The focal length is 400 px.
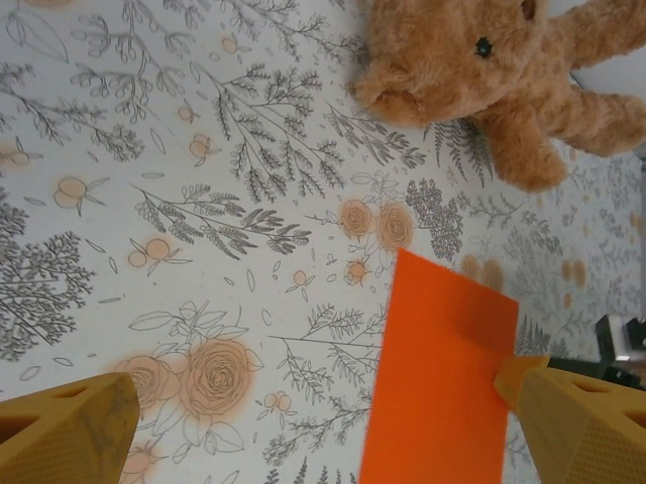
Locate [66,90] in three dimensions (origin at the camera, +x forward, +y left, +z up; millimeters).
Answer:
(185, 119, 72)

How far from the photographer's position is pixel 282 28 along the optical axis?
0.860 feet

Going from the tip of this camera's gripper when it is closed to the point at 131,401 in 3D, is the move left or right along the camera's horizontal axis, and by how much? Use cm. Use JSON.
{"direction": "left", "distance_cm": 4.6}

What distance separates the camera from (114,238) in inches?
7.62

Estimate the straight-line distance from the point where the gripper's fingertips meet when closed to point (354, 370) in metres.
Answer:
0.195

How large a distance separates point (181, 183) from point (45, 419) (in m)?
0.161

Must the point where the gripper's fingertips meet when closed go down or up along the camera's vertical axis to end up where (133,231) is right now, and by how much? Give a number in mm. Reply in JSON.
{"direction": "up", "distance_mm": 40}

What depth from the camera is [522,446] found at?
0.409 metres

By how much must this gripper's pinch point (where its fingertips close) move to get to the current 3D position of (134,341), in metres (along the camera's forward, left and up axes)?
(0.102, 0.093, -0.014)

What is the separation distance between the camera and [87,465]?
0.076m

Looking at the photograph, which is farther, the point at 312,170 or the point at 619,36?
the point at 619,36

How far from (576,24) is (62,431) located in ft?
1.531

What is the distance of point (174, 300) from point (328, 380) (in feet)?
0.386

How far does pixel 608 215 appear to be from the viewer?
60.6 cm

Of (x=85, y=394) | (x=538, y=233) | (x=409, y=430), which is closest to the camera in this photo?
(x=85, y=394)

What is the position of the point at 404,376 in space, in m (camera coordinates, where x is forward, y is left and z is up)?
(0.309, -0.067, -0.105)

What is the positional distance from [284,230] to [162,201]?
0.250 feet

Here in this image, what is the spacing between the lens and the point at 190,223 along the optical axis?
8.53 inches

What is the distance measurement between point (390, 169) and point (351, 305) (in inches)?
4.43

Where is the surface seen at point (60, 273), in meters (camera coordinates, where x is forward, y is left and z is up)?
(0.179, 0.117, -0.014)

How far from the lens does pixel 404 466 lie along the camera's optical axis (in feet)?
0.991

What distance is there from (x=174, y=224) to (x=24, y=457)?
0.159m

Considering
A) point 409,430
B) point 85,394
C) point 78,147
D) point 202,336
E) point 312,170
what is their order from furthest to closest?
point 409,430
point 312,170
point 202,336
point 78,147
point 85,394

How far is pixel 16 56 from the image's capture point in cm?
17.5

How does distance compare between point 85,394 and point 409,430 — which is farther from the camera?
point 409,430

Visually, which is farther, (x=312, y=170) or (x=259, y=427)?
(x=312, y=170)

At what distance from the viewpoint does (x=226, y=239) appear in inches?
9.00
